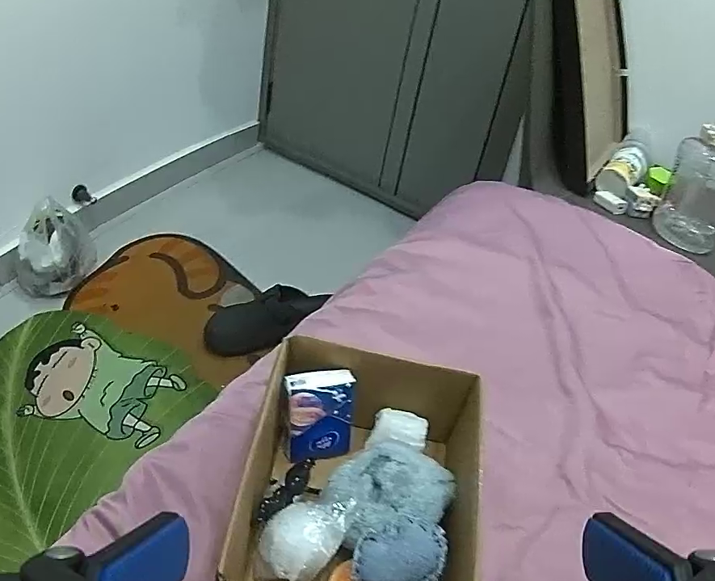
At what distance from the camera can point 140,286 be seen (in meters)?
1.263

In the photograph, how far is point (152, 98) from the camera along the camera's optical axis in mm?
1392

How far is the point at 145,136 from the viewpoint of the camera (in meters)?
1.437

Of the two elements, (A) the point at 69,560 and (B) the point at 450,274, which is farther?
(B) the point at 450,274

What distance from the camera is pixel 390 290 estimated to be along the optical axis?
25.38 inches

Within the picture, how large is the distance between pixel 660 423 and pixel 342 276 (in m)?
0.940

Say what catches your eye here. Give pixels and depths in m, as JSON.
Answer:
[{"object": "small white wad", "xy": [399, 430], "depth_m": 0.455}, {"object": "cardboard box", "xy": [352, 498], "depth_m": 0.383}, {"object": "blue tissue pack", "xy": [320, 414], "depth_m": 0.439}, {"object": "pink bed", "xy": [637, 361], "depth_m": 0.606}, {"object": "fluffy blue-grey plush", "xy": [395, 498], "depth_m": 0.386}]

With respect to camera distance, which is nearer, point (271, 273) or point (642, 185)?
point (642, 185)

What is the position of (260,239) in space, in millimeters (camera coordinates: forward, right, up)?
(1467, -238, 128)

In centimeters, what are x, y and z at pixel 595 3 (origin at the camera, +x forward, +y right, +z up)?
(99.7, 44.1, 56.5)

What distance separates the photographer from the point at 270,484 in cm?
44.4

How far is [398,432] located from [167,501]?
0.610ft

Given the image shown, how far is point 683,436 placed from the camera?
1.740 ft

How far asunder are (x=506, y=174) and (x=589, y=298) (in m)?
0.806

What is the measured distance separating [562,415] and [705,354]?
250 millimetres

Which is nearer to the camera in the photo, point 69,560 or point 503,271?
point 69,560

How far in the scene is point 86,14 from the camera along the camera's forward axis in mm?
1102

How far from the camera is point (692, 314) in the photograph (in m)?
0.681
